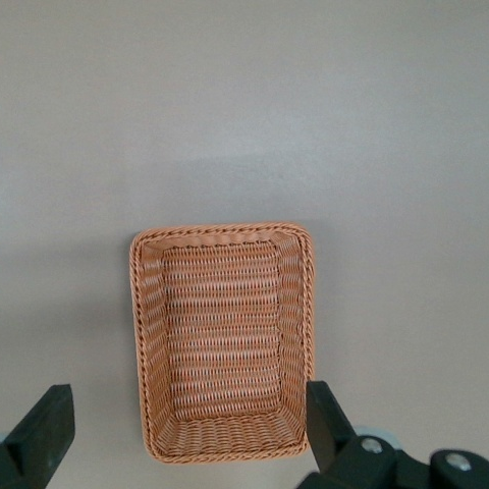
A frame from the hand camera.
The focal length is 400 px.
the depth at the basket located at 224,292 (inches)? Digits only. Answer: 22.9
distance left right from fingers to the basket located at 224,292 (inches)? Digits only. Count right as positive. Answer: 1.0
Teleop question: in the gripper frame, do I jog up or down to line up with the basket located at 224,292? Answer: down
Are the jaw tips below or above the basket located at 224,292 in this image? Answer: below
